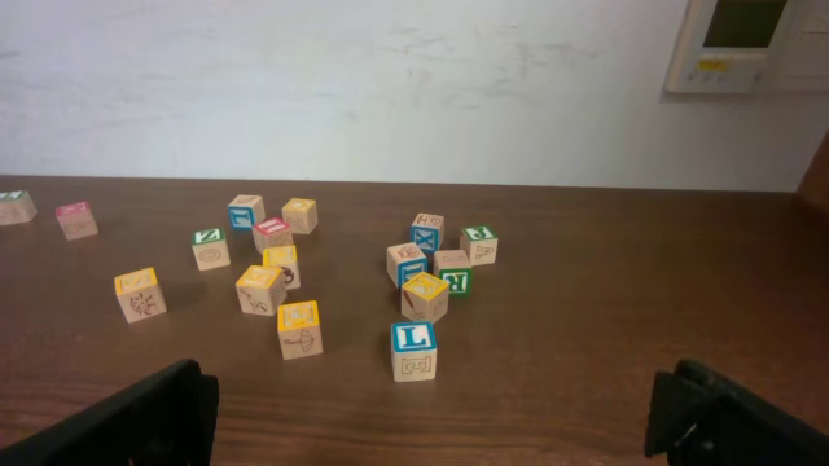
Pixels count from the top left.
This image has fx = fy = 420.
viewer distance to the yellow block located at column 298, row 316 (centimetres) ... 32
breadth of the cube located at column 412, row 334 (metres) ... 0.03
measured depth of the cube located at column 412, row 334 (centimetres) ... 31
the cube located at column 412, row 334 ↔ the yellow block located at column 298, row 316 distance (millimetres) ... 90
